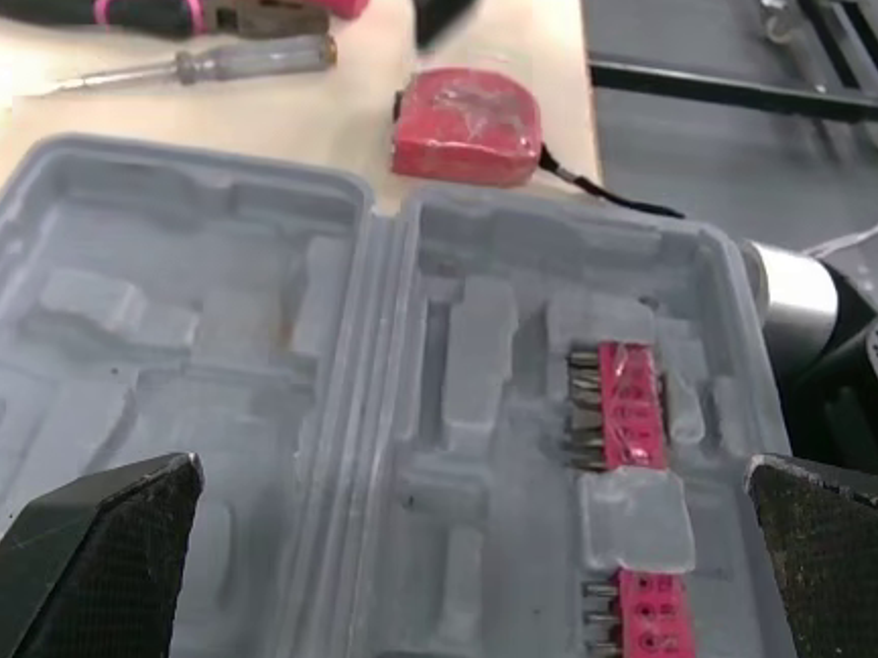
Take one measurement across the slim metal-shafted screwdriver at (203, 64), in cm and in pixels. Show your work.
Actual span ≈ 11.1 cm
Endpoints: (72, 77), (335, 51)
Apparent span = √((335 - 72)² + (77 - 51)²) = 264 px
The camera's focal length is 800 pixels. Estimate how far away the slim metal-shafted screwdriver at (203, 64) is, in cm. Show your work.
Depth = focal length × actual span / apparent span = 800 × 11.1 / 264 = 33.6 cm
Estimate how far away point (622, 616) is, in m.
0.196
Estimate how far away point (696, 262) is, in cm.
28.4
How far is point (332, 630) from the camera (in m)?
0.184
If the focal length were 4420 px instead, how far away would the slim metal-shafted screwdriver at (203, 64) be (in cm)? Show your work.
Depth = focal length × actual span / apparent span = 4420 × 11.1 / 264 = 185.8 cm
